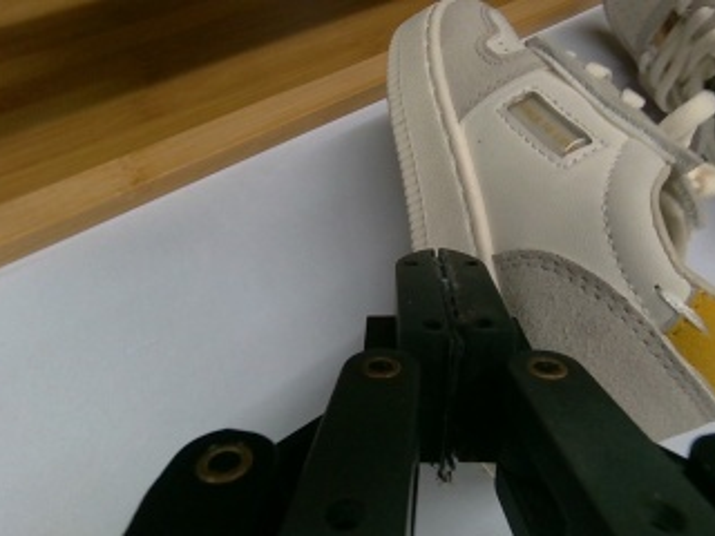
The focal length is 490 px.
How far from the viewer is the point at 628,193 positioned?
11.0cm

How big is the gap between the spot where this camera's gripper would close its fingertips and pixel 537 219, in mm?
30

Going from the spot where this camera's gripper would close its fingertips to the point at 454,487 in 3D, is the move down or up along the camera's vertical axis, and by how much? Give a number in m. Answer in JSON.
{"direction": "down", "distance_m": 0.056}

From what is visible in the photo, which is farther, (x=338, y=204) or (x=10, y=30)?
(x=10, y=30)

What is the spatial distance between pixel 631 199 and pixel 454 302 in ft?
0.18

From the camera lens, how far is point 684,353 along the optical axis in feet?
0.31

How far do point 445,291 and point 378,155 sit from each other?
0.14 metres

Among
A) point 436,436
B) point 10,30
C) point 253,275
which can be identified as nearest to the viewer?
point 436,436

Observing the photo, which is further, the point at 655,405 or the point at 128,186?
the point at 128,186

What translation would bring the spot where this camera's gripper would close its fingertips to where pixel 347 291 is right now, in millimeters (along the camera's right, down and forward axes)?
(-22, 2, 64)

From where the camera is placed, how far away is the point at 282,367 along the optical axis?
0.527 feet

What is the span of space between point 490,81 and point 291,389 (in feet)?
0.38

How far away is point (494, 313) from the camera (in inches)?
3.22

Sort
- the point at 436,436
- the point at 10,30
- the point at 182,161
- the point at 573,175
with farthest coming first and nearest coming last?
the point at 10,30 > the point at 182,161 > the point at 573,175 > the point at 436,436

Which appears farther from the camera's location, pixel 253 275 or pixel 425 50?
pixel 253 275

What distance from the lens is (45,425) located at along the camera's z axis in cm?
15.2

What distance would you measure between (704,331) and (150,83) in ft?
0.80

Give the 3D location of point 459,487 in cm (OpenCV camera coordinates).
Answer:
(2.9, 6.2, 13.5)

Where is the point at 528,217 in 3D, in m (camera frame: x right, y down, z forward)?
(0.041, -0.012, 0.114)

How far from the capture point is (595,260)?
102 millimetres

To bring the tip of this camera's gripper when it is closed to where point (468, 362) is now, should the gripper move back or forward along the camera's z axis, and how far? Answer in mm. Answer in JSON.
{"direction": "back", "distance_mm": 33}

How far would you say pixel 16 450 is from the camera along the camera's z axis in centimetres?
14.8

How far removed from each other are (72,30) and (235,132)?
13.0 cm

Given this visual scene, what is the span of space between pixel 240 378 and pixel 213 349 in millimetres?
14

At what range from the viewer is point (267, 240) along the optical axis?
0.19 m

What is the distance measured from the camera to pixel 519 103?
0.452 ft

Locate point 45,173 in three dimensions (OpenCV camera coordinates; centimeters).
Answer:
(-12.5, -3.8, 20.3)
